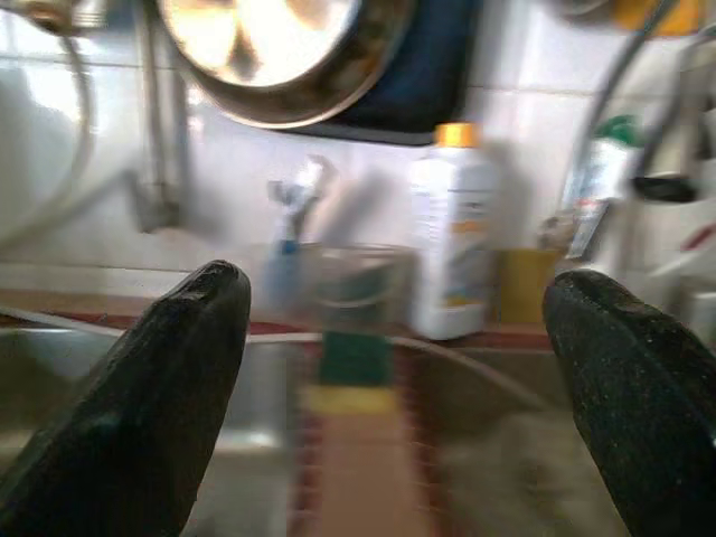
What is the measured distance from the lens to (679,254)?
515 millimetres

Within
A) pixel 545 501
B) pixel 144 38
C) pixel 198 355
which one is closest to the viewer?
pixel 198 355

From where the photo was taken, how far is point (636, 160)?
1.085 feet

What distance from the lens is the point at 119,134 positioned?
512 mm

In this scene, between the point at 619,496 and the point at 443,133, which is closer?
the point at 619,496

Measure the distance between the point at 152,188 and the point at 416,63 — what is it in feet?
1.001

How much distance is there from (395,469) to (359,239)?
308 mm

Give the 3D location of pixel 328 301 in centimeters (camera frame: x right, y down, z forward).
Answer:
(-2.9, 3.8, 44.3)

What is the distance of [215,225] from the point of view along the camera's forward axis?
21.25 inches

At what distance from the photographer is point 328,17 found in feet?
1.323

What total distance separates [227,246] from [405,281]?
0.729 feet

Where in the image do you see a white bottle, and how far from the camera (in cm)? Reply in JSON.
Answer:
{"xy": [453, 235], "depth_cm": 45.0}

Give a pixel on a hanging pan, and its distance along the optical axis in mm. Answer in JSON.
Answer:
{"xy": [281, 50], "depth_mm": 425}

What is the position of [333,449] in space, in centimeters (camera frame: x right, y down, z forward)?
(-1.6, 12.3, 29.7)

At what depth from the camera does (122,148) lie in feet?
1.690

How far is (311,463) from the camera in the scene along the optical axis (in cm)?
28.3

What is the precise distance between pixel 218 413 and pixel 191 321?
21 mm

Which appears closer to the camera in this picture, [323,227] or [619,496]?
[619,496]

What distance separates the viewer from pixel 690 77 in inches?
12.72
